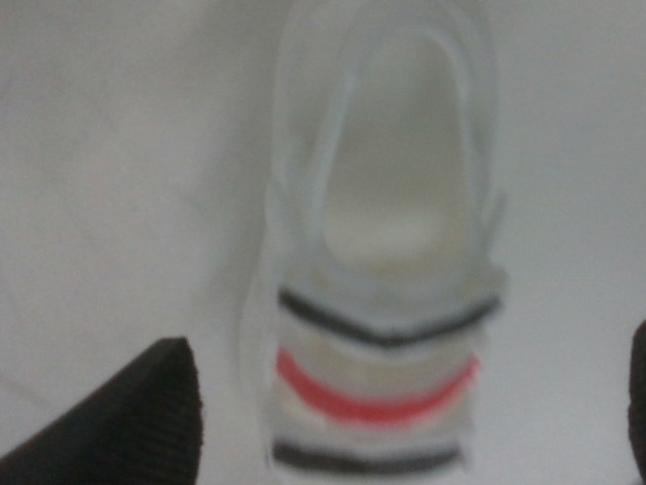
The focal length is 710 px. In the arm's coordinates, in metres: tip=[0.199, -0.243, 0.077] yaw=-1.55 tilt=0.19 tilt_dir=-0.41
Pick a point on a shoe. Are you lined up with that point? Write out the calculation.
Shoe: at (386, 217)
Going straight down, the gripper lands at: (421, 358)
Error right in the picture ≈ -0.004 m
Error up in the picture ≈ 0.020 m
Picture right, in the arm's axes = (cos(yaw), sin(yaw)) = (cos(-1.55), sin(-1.55)) = (0.021, -1.000)
Picture up, in the arm's axes = (-sin(yaw), cos(yaw)) = (1.000, 0.021)
Move = error right × picture right + error up × picture up = -0.004 × (0.021, -1.000) + 0.020 × (1.000, 0.021) = (0.020, 0.004) m
New position = tip + move = (0.199, -0.243) + (0.020, 0.004) = (0.219, -0.239) m
Distance to move = √(0.020² + 0.004²) = 0.02040 m
Lined up (within 0.02 m)? 0.02040 ≥ 0.02, so no
